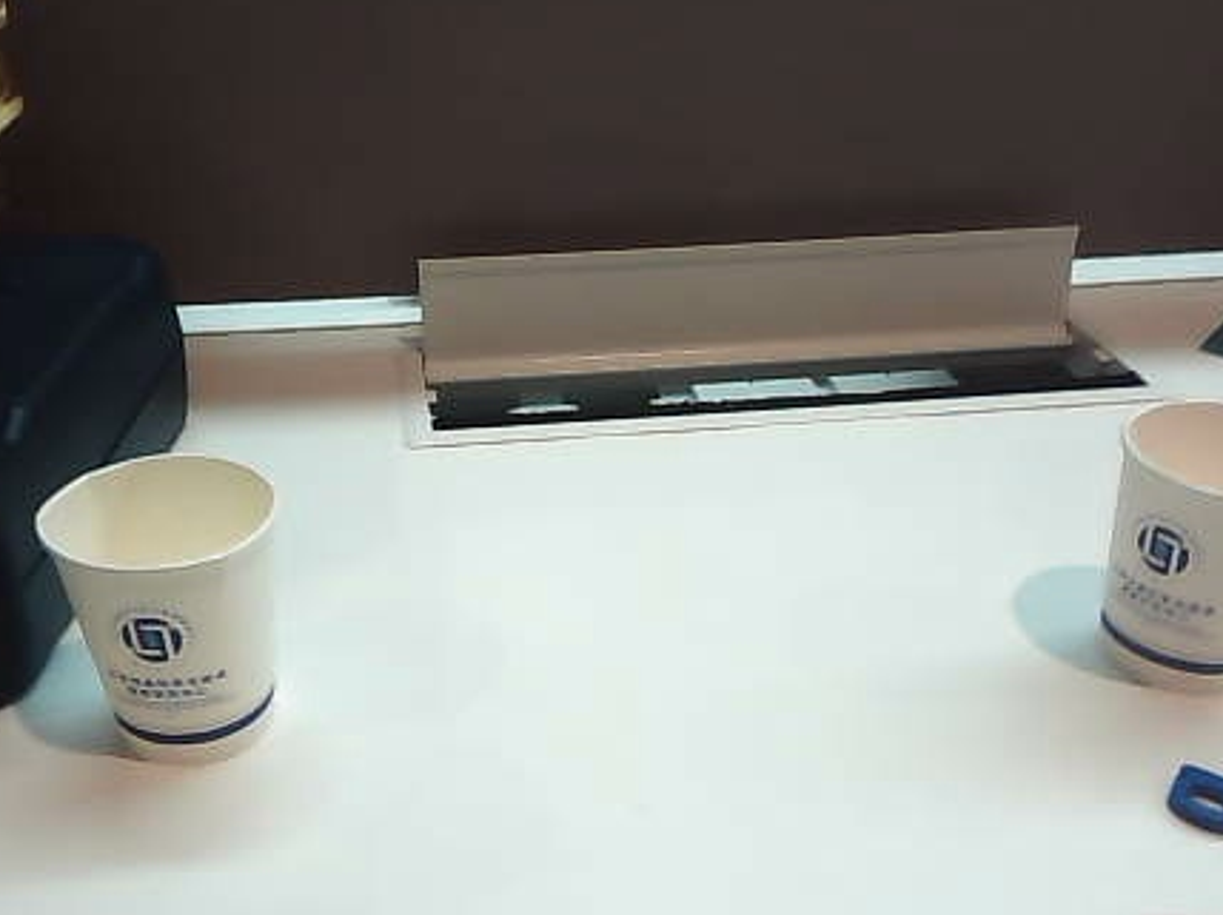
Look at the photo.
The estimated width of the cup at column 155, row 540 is 0.06 metres.
